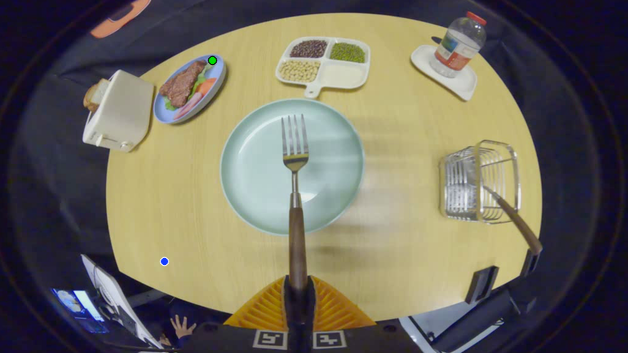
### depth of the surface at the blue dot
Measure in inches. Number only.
11.4

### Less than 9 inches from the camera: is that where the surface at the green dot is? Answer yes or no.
no

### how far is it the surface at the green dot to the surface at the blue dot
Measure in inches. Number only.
20.6

